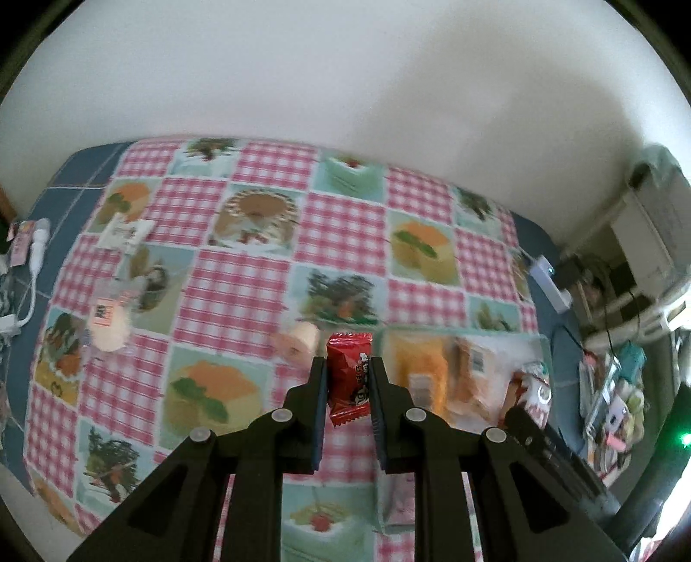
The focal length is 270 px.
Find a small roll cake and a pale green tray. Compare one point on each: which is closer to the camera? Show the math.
Small roll cake: at (298, 341), depth ≈ 24.3 cm
Pale green tray: at (541, 343), depth ≈ 33.9 cm
Compare the depths: 24.3 < 33.9
Closer to the camera: small roll cake
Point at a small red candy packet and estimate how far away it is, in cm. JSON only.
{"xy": [347, 374], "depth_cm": 11.0}
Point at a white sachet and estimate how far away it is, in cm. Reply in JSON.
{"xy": [123, 231], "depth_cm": 26.5}
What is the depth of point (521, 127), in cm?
33.2
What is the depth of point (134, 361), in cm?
22.5
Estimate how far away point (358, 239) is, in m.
0.36
